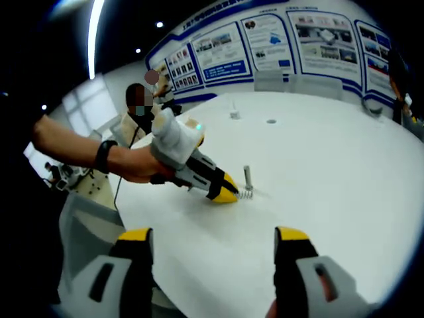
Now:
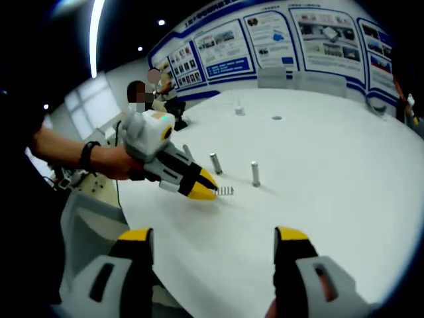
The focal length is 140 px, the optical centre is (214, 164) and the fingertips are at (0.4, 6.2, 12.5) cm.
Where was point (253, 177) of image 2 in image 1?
[245, 181]
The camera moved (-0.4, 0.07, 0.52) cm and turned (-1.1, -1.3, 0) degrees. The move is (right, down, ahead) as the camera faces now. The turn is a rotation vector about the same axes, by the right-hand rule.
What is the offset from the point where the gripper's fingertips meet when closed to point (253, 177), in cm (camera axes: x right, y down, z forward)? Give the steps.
In image 1: (245, 181)
Lens distortion: small
With the camera's turn undone = (245, 181) rotated by (1.1, 1.3, 0) degrees = (248, 178)
Disparity in x = 248 - 253 = -5 px, too small to triangulate
Depth ≈ 26.5 cm
Right of the camera ≈ 7.7 cm
Down from the camera ≈ 2.7 cm
From the fingertips = (right, down, depth) - fingertips = (7.7, 2.7, 26.5) - (0.4, 6.2, 12.5) = (7.3, -3.5, 14.0) cm
Between the fingers? no
